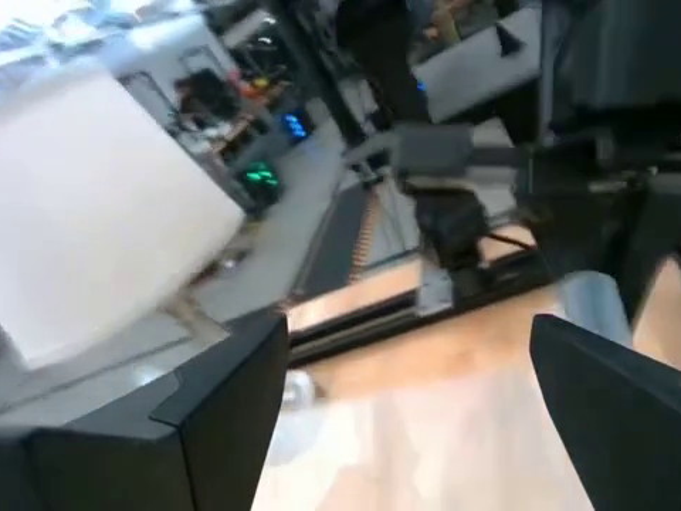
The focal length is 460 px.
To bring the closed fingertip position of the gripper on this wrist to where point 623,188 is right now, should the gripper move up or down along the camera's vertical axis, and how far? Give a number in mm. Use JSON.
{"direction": "up", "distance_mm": 47}

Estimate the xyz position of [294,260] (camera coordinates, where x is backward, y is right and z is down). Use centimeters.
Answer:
(-356.3, -34.9, 3.8)

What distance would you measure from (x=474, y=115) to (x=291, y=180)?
4.686 metres

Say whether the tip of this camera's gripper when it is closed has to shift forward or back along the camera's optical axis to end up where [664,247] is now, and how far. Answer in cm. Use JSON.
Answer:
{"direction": "forward", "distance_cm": 6.7}

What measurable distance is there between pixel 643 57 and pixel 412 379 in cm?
50.6

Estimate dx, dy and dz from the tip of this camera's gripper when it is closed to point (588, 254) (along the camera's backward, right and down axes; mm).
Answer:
(-74, 86, -20)

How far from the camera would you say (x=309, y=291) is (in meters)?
2.953

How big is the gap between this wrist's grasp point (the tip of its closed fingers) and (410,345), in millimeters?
548

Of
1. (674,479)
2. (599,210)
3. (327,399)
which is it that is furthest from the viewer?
(327,399)

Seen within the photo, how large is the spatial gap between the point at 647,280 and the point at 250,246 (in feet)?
14.641

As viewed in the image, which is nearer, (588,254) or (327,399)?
(588,254)

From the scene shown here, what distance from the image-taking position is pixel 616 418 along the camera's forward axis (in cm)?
7.3

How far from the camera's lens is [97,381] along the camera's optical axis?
3.889m

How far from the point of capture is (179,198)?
46.1cm

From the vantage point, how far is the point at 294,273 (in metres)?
3.377

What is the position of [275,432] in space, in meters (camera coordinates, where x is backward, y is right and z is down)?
(-0.592, -0.082, 0.227)

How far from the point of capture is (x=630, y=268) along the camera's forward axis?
17.9 cm

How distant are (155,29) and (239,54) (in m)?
0.866

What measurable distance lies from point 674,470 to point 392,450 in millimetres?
491

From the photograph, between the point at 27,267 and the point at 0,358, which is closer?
the point at 27,267

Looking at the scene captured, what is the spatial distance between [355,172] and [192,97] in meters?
4.707

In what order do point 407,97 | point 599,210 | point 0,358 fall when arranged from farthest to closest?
point 0,358
point 407,97
point 599,210

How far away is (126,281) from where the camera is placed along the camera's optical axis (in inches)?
16.28

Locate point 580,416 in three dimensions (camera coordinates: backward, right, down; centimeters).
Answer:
(-8.3, 4.5, 3.0)

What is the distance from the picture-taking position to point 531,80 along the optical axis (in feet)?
2.706

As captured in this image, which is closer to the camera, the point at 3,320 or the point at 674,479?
the point at 674,479

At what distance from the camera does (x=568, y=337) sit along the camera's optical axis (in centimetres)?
8.9
